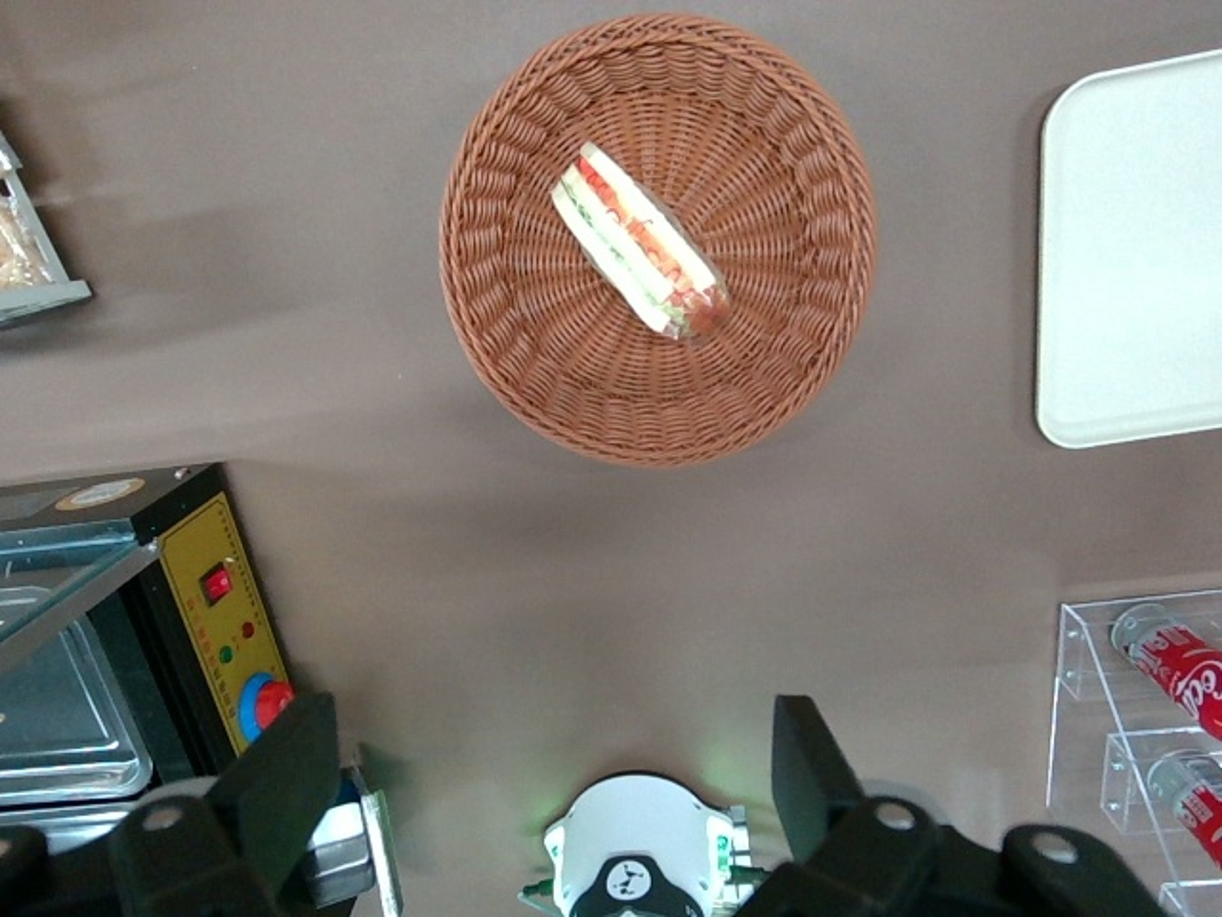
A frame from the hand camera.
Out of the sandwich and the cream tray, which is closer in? the sandwich
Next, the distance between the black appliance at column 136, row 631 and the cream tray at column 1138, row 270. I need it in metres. about 0.766 m
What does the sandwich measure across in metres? about 0.054 m
